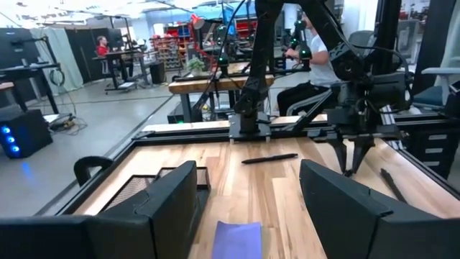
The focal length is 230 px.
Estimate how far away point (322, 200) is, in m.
0.09
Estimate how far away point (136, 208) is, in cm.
6.3
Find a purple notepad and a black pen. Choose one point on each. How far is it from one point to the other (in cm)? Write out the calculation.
Purple notepad: pixel (238, 237), depth: about 38.2 cm
Black pen: pixel (290, 155), depth: about 59.6 cm
Offset in the image plane: about 17.7 cm
Depth offset = 59.6 - 38.2 = 21.4 cm
Distance = sqrt(offset in the image plane^2 + depth offset^2) = sqrt(17.7^2 + 21.4^2) = 27.8 cm
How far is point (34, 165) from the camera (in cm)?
258.9
